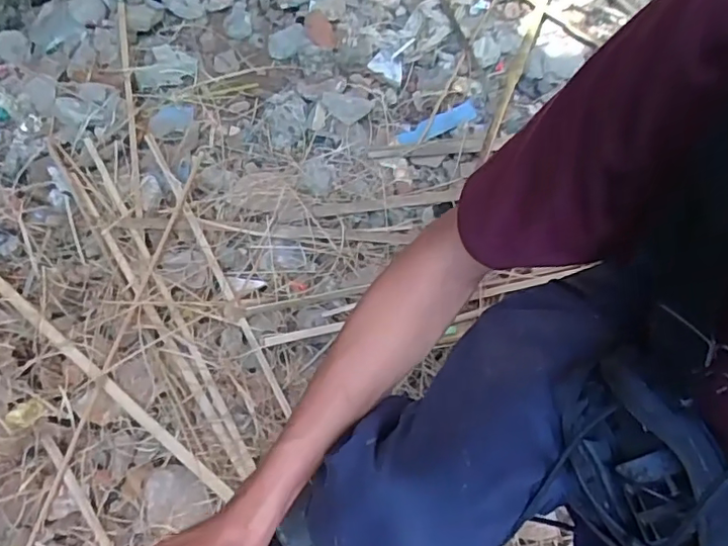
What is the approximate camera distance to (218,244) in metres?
1.04

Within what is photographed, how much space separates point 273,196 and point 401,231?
0.26m

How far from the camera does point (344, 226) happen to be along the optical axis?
1092 mm

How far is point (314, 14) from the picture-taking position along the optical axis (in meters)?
1.35

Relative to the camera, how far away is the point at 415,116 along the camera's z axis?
127.3cm

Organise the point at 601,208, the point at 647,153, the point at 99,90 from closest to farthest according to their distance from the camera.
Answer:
the point at 647,153
the point at 601,208
the point at 99,90

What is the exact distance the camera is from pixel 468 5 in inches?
56.97

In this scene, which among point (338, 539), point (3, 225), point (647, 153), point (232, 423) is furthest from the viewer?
point (3, 225)

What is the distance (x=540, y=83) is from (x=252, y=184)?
0.71 m

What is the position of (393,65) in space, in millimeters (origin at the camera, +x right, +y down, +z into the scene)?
(68, -475, 1332)

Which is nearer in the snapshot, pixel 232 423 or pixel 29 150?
pixel 232 423

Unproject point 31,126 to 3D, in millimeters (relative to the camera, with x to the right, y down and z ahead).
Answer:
(-654, -288, 1148)

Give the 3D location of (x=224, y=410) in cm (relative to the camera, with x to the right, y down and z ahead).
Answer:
(-22.1, 21.8, 92.8)

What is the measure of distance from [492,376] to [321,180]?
736mm

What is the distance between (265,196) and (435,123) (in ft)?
1.31

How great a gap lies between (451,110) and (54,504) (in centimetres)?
103.1

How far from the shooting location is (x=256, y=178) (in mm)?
1149

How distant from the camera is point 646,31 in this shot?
28.6 cm

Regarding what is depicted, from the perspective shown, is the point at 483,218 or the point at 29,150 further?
the point at 29,150

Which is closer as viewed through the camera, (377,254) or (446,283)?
(446,283)

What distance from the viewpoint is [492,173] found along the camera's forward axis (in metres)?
0.42

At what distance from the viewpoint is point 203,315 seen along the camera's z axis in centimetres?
99.2

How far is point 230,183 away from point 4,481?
61.7cm
